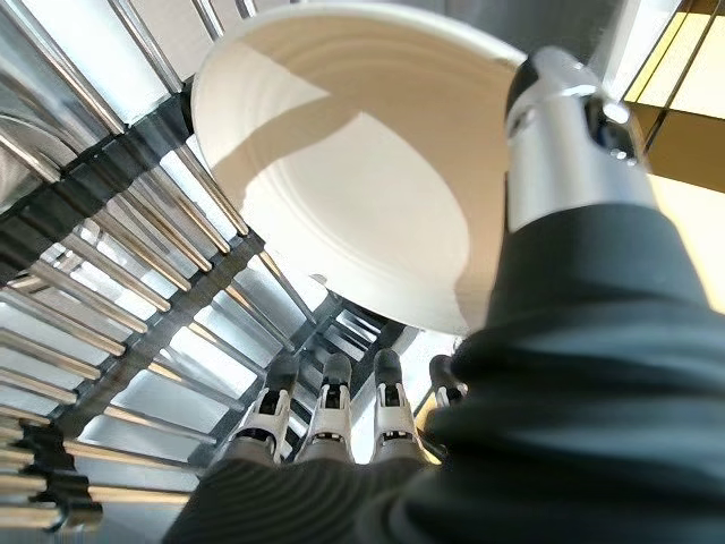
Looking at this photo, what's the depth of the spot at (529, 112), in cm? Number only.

8.1

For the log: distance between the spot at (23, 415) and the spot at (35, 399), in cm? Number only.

0.9

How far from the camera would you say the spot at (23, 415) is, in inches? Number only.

6.9

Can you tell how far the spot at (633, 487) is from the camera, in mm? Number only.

40

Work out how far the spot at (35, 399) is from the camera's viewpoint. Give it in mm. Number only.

177

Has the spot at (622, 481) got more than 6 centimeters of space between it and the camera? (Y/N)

N

